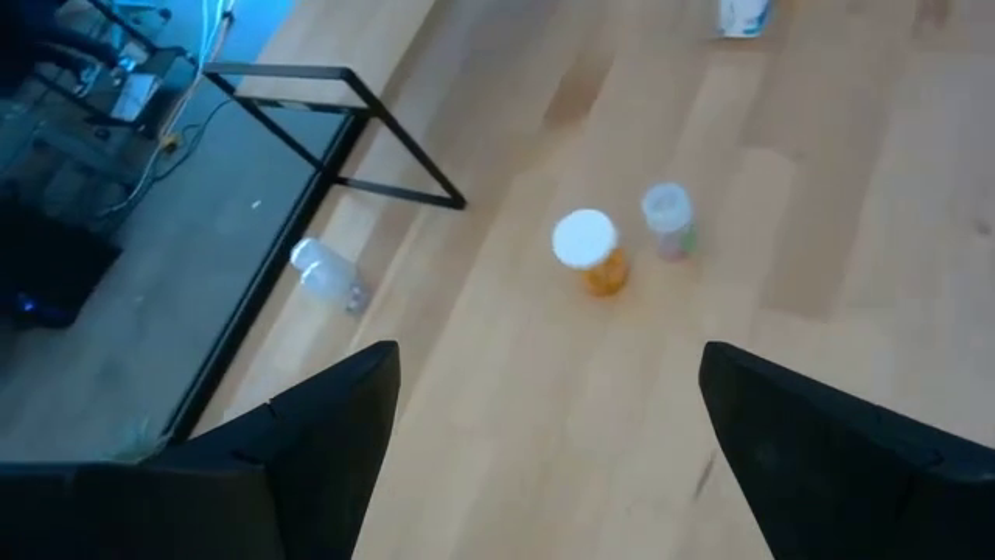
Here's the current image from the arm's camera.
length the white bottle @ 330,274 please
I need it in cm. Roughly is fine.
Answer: The physical length of the white bottle @ 330,274 comes to roughly 8cm.
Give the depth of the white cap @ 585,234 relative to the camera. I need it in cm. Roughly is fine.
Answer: From the lens, the white cap @ 585,234 is about 36cm away.
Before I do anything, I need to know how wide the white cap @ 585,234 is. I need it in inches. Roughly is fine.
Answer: To fit around the white cap @ 585,234, the fingers should spread 2in.
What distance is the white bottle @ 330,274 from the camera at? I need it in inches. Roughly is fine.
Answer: The white bottle @ 330,274 appears at a camera distance of 19in.
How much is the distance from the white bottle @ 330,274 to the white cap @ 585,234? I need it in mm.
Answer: From the white bottle @ 330,274 to the white cap @ 585,234 it is 250mm.
